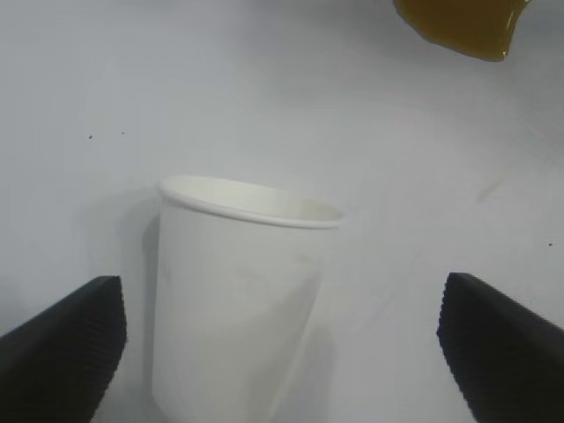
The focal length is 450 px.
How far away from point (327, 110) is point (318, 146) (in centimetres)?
1.6

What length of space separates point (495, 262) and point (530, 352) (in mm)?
115

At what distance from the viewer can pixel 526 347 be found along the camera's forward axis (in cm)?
8.6

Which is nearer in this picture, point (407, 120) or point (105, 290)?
point (105, 290)

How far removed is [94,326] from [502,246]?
0.524ft

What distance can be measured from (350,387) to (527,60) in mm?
156

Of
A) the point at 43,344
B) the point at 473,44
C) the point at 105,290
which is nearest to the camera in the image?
the point at 43,344

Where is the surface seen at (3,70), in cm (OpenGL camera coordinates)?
(-12.7, 5.8, -20.5)

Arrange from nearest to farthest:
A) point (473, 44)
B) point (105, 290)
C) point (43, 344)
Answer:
point (43, 344) < point (105, 290) < point (473, 44)

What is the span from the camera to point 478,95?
193 mm

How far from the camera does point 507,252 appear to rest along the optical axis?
19.1 cm

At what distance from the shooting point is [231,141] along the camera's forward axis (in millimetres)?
198

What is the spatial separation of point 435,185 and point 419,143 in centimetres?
1.9

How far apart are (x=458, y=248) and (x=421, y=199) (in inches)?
1.01

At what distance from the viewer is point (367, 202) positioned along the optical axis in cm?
19.5

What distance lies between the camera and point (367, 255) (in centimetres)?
19.5

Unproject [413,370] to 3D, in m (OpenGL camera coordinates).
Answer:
(0.053, -0.072, -0.193)

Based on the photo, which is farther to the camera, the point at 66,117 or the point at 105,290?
the point at 66,117

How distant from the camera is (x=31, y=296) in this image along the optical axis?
0.664 ft

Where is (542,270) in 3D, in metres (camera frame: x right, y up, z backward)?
(0.106, -0.029, -0.190)

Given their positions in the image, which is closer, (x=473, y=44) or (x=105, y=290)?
(x=105, y=290)

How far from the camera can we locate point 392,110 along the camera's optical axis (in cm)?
19.5

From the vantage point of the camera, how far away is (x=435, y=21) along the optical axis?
7.41 inches
